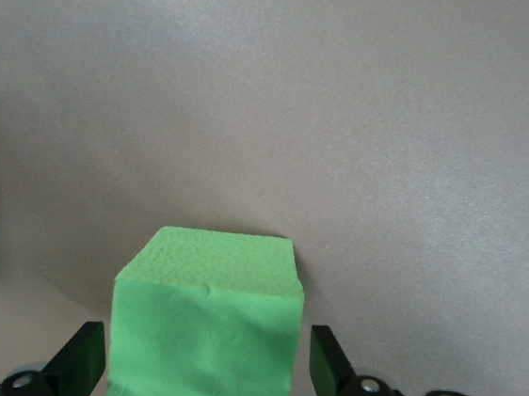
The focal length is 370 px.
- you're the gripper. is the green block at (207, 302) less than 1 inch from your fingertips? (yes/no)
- no
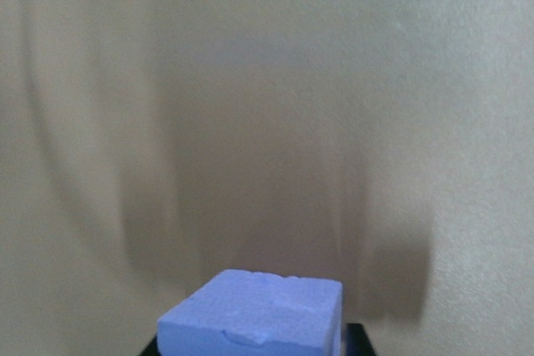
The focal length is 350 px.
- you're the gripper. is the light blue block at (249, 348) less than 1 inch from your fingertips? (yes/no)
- no
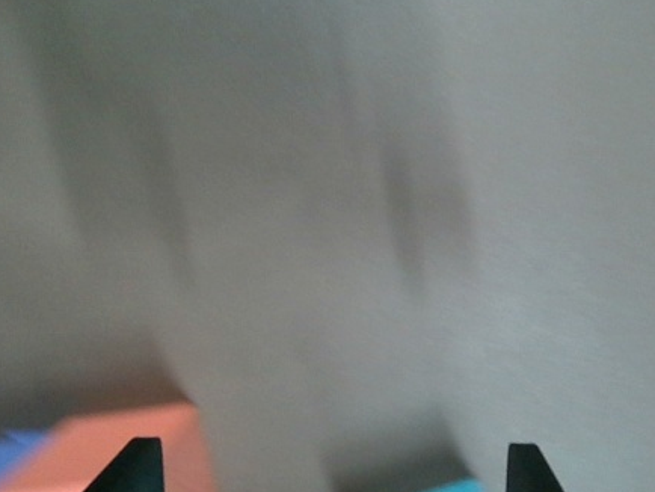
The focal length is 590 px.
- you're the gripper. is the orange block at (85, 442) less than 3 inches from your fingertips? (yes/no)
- no
